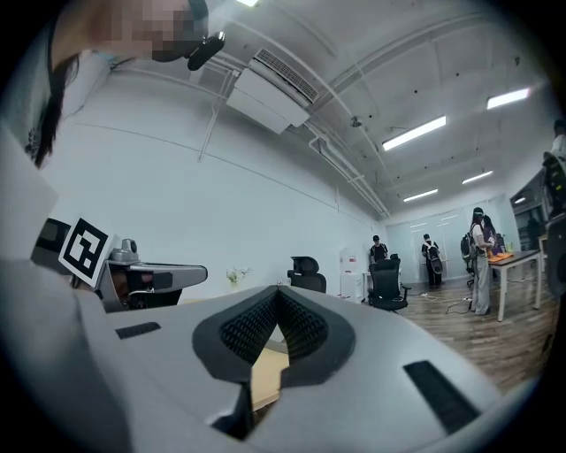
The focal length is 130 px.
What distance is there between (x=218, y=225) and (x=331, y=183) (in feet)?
8.202

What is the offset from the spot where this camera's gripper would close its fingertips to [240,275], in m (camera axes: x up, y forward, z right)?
(-0.308, 0.710, -0.256)

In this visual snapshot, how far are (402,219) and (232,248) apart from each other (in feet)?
19.535

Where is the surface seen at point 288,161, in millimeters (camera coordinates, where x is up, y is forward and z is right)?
(949, 2027, 122)

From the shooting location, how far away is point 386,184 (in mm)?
3995

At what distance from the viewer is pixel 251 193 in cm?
145.8

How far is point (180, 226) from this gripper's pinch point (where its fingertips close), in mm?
1173

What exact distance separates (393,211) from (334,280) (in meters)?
4.564

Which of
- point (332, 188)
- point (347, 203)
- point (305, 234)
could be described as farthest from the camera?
point (347, 203)

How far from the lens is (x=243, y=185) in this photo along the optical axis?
141.7 cm

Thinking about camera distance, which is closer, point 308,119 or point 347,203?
point 308,119

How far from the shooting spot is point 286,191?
182.9cm

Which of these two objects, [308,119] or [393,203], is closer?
[308,119]

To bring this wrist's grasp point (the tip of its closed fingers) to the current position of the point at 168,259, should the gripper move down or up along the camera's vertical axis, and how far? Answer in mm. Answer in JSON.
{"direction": "down", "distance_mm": 252}

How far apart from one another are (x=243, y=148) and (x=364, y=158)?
3.298 m

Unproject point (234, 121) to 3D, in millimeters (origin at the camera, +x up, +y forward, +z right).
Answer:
(1369, 1536, -640)

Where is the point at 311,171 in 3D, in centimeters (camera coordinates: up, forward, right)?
(93.1, 238.6, 57.6)

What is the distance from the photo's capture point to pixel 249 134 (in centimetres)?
164.6

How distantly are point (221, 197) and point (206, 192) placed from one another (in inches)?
5.98

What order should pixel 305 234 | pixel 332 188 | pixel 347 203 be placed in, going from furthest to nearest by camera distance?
pixel 347 203 > pixel 332 188 > pixel 305 234

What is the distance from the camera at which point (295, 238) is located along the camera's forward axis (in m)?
1.733

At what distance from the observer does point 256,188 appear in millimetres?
1513

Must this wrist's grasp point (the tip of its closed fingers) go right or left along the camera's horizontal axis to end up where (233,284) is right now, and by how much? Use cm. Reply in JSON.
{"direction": "left", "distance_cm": 30.2}

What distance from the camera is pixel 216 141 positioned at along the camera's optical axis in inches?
51.57

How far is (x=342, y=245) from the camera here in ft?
8.228

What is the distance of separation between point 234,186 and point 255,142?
79.1cm

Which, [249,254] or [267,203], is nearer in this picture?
[249,254]
